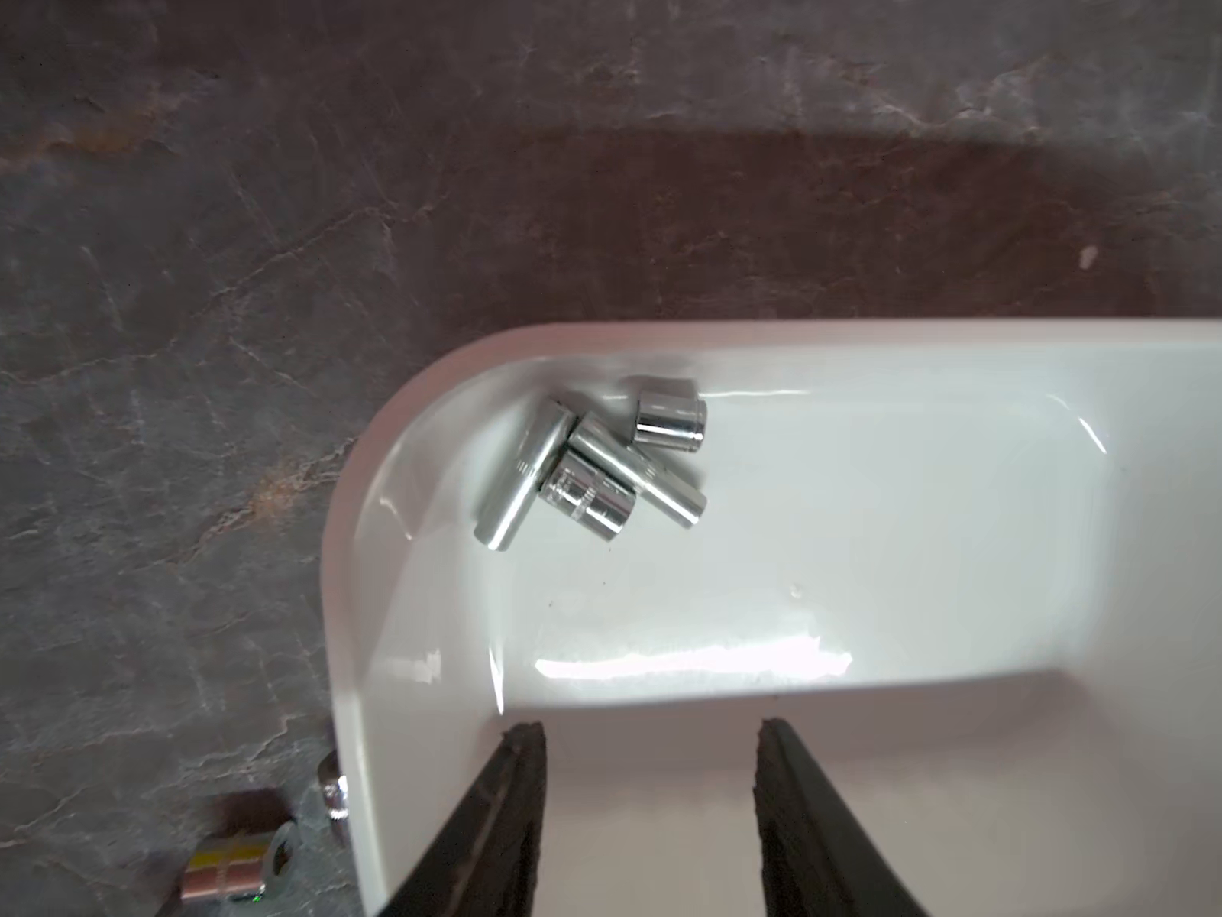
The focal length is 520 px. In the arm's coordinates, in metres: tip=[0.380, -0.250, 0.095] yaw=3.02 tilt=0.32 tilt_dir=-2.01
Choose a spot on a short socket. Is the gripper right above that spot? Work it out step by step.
Short socket: pixel (596, 501)
Spot straight below the gripper: (626, 575)
Offset right in the image ~ -0.009 m
Offset up in the image ~ 0.027 m
Image right, in the arm's axes = (cos(yaw), sin(yaw)) = (cos(3.02), sin(3.02)) = (-0.993, 0.121)
Image up, in the arm's axes = (-sin(yaw), cos(yaw)) = (-0.121, -0.993)
Move = offset right * image right + offset up * image up = -0.009 * (-0.993, 0.121) + 0.027 * (-0.121, -0.993) = (0.006, -0.028) m
New position = tip + move = (0.380, -0.250) + (0.006, -0.028) = (0.386, -0.278) m
Distance to move = sqrt(0.006**2 + (-0.028)**2) = 0.029 m
Lined up (within 0.02 m)? 0.029 >= 0.02, so no
